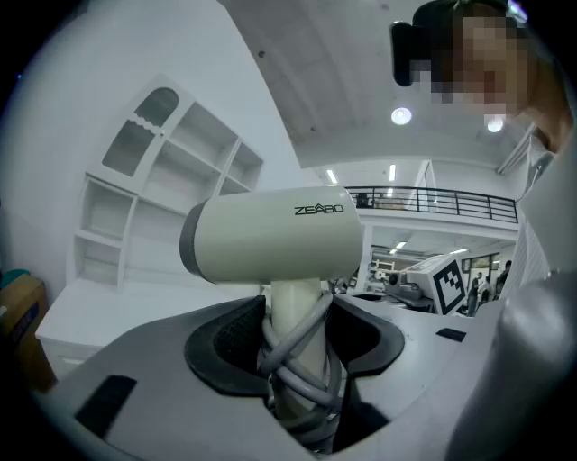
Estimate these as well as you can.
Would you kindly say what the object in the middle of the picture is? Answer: It is a pale hair dryer with its cord wrapped around the handle.
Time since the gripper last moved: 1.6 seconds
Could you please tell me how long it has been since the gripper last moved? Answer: 1.6 seconds
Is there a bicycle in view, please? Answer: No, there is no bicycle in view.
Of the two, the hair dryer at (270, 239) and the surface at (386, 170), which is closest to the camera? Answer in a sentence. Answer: Depth-wise, of the hair dryer at (270, 239) and the surface at (386, 170), the nearer is the hair dryer at (270, 239).
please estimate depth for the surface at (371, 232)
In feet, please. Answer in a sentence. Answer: The camera sees the surface at (371, 232) at a depth of 12.4 ft.
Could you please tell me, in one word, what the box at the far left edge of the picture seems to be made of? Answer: Cardboard
